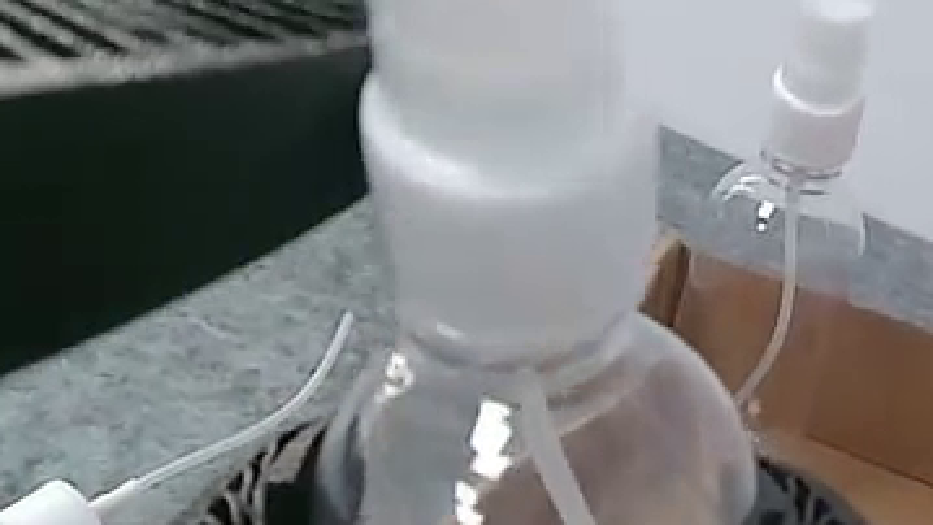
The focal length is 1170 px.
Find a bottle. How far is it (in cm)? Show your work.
Pixel: (783, 222)
Endpoints: (719, 182), (864, 231)
Size in the image = √((864 - 719)² + (231 - 182)²) = 153 px
Physical size ≈ 3.8 cm
Distance = focal length · physical size / size in the image = 1170 · 3.8 / 153 = 29.1 cm
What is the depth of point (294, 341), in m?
0.36
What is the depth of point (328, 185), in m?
0.09
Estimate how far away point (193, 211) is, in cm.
7.5
